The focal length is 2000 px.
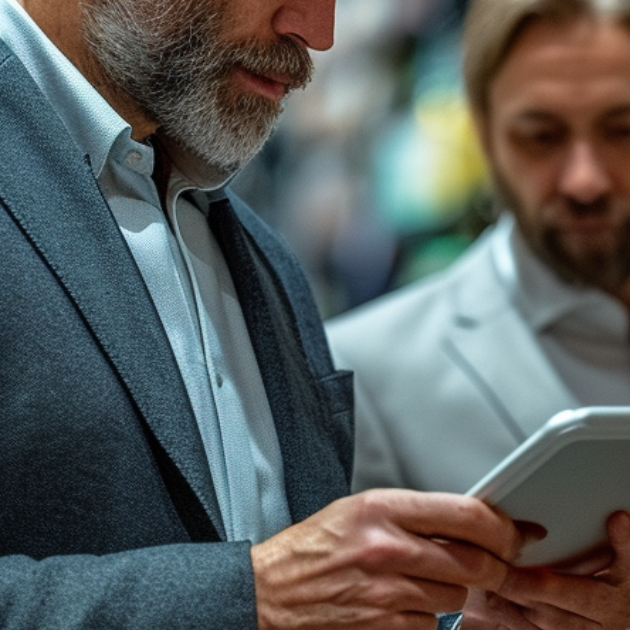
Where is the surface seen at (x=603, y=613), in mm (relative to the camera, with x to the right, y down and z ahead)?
(255, 264, 1775)

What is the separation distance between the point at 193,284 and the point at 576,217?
3.35 feet

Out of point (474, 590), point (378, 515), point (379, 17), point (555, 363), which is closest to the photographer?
point (378, 515)

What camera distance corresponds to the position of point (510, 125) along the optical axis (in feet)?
9.56

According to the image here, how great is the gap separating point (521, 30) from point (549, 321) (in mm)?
437

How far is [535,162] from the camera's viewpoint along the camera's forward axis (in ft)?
9.53

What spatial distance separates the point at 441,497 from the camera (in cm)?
158

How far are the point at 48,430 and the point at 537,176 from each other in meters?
1.34

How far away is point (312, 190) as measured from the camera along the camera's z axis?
6861 mm

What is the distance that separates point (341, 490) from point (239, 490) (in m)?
0.20

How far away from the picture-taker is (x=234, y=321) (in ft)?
6.74

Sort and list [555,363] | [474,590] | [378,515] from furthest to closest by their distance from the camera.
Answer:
[555,363], [474,590], [378,515]

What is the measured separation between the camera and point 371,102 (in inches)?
244

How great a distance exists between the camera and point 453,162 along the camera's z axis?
512cm

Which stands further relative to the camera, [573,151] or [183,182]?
[573,151]

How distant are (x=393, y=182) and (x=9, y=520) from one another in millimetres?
3897

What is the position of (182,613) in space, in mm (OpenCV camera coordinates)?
(-104, 235, 1572)

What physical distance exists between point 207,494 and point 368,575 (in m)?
0.25

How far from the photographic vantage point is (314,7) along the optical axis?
2.00 metres

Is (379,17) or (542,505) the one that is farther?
(379,17)

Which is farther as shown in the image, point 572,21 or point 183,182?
point 572,21

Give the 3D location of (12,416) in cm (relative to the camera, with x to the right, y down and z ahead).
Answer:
(-26, 9, 168)

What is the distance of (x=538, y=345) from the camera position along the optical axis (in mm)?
2815
